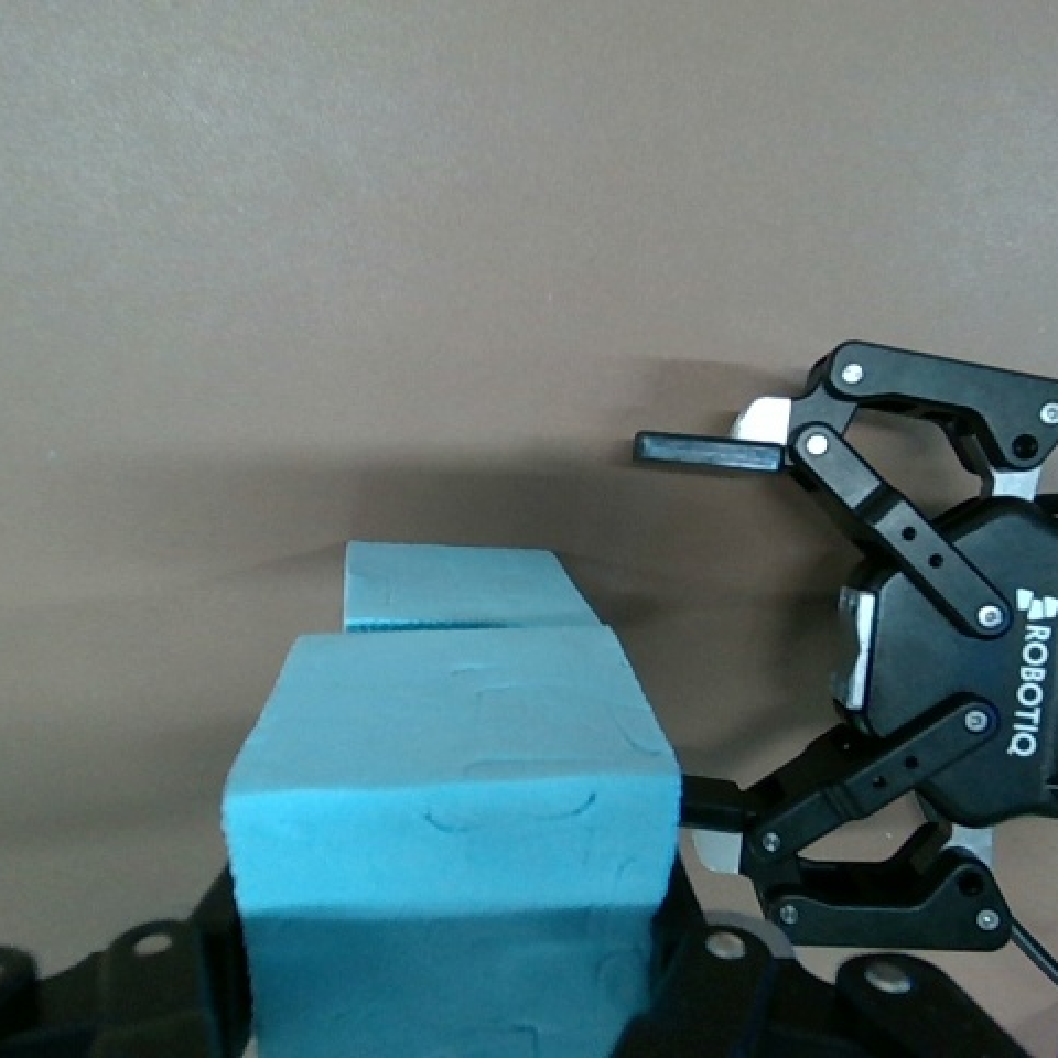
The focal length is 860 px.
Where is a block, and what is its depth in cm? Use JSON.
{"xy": [452, 803], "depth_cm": 11.5}
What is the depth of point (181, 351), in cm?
21.8
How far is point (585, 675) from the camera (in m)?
0.15
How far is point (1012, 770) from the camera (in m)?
0.19
